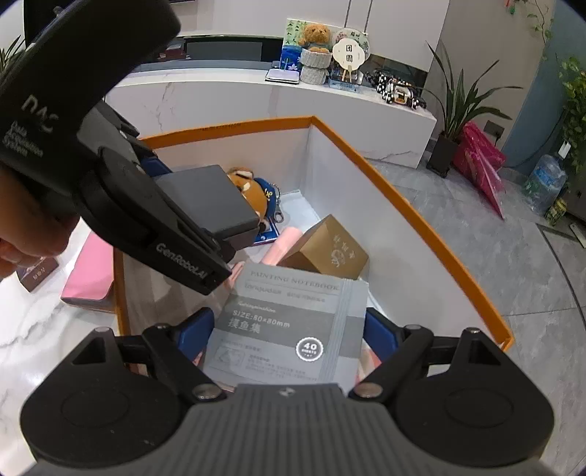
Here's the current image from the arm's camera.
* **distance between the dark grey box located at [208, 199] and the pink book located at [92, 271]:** 155 millimeters
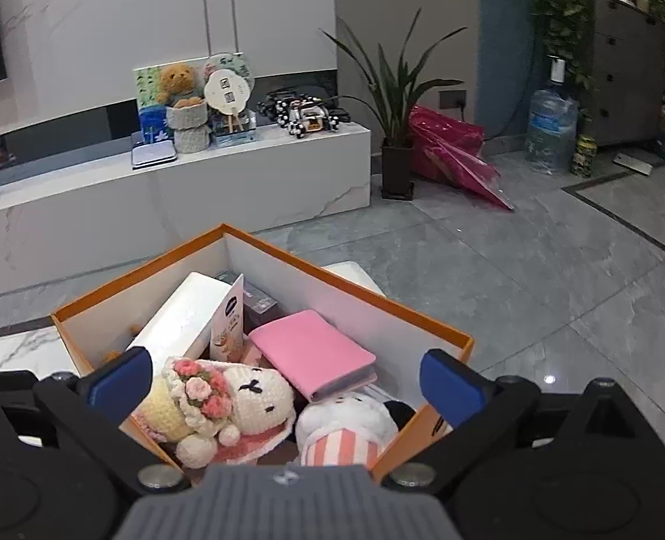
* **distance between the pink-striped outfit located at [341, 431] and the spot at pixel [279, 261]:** 185 millimeters
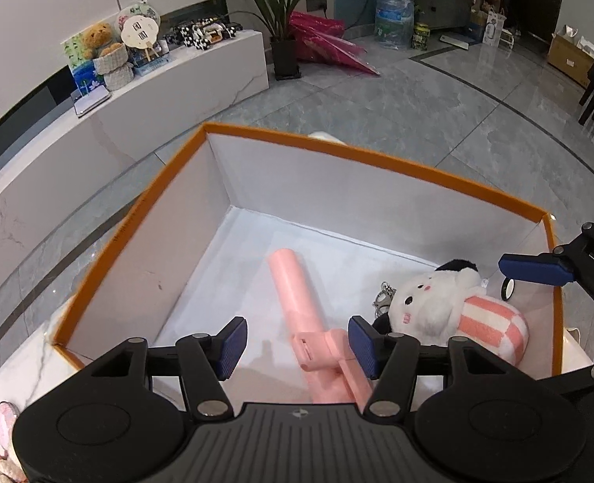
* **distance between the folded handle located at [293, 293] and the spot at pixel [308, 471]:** 194 millimeters
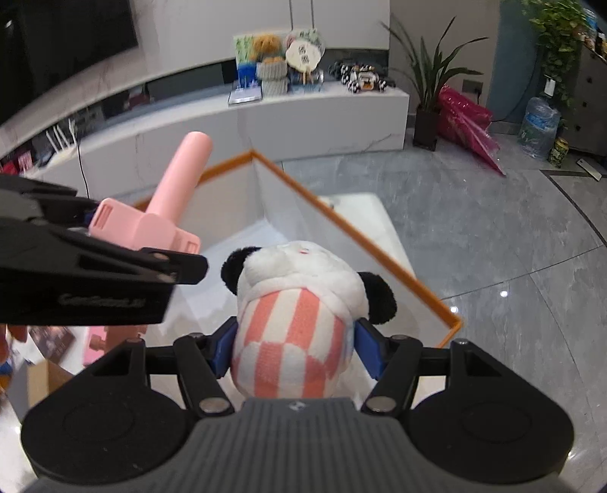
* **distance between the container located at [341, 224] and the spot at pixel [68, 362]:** 384 millimeters
